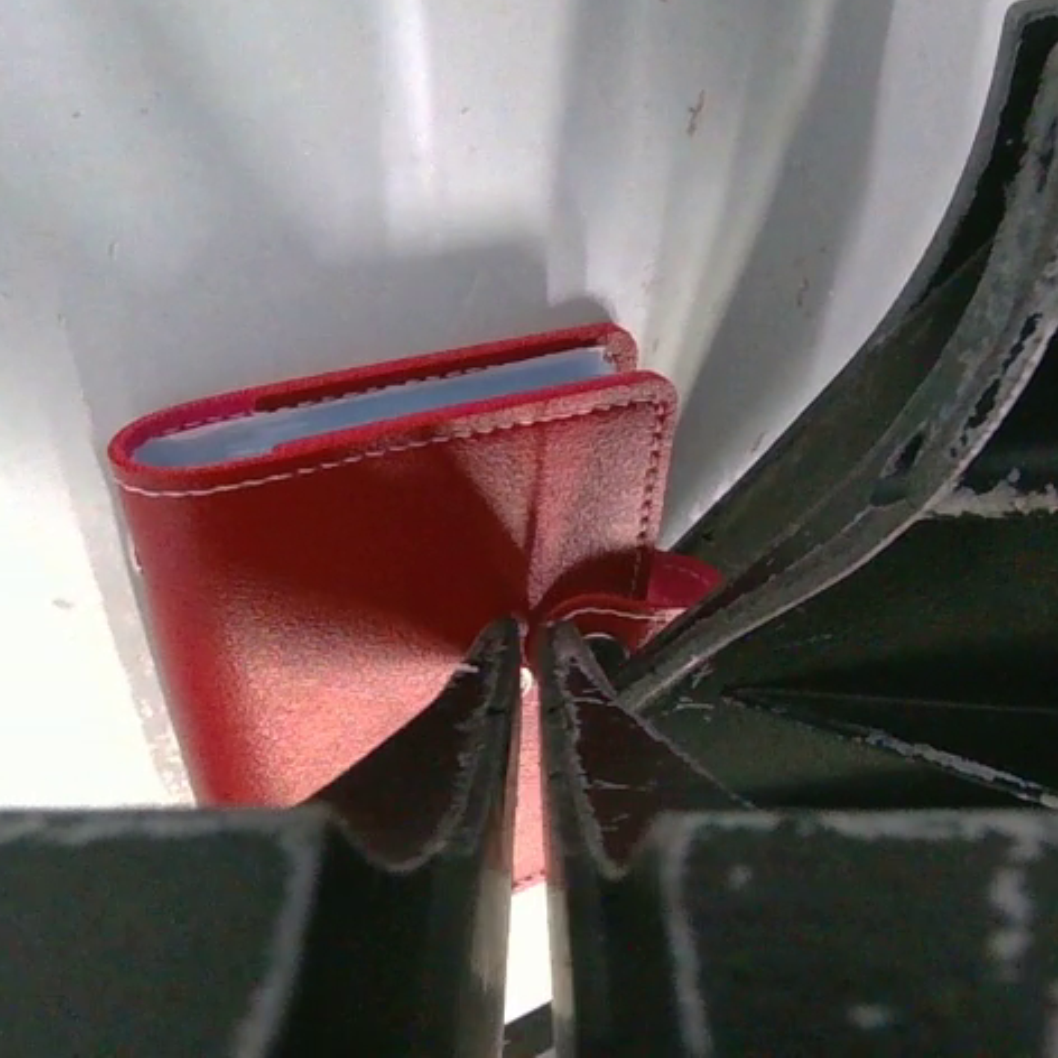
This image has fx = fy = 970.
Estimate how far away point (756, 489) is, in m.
0.161
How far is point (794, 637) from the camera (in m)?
0.126
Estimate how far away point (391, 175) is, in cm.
12.1
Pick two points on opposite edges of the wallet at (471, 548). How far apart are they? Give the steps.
Physical size ≈ 7.8 cm
Edge pixels: (149, 624), (660, 505)
Size in pixels = sqrt((660 - 149)^2 + (624 - 505)^2) = 525 px
